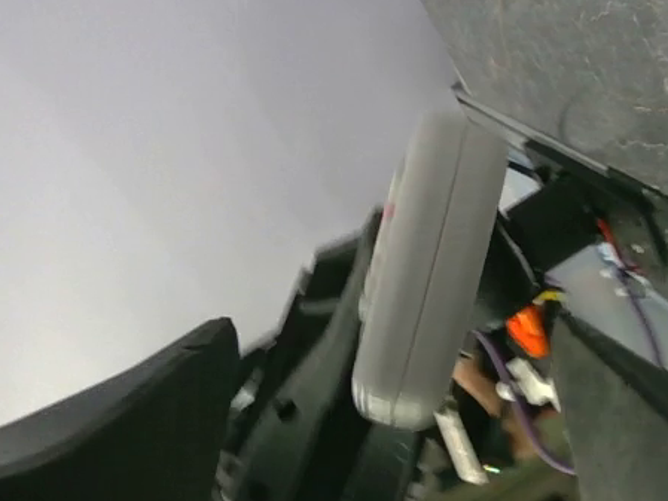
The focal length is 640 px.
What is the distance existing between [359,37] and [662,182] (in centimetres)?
44.0

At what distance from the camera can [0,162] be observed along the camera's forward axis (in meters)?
0.738

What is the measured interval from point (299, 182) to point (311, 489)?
57.8 centimetres

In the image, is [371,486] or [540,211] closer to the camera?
[371,486]

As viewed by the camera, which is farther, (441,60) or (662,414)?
(441,60)

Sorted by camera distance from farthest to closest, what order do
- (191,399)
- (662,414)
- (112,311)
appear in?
(112,311) → (191,399) → (662,414)

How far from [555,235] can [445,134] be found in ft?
1.257

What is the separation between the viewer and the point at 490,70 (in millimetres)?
575

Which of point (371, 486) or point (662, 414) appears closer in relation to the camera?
point (662, 414)

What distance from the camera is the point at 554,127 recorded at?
49.9 cm

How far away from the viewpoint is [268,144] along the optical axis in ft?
2.503

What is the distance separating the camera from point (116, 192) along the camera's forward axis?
0.766m

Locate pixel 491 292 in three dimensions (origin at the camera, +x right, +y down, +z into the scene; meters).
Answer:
(0.120, 0.032, 0.478)

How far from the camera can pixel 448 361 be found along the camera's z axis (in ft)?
0.438

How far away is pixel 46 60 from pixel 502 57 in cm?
47.5

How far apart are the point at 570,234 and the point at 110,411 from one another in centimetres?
44.6

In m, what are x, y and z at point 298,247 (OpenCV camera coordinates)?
(-0.042, -0.004, 0.818)

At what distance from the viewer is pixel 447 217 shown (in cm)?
12.9

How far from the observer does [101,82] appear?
2.354 ft

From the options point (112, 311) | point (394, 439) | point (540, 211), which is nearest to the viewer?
point (394, 439)

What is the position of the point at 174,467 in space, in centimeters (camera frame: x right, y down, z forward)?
(-2.6, 3.6, 11.0)

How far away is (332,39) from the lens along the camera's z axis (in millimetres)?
721

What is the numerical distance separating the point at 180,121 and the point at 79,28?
0.134m
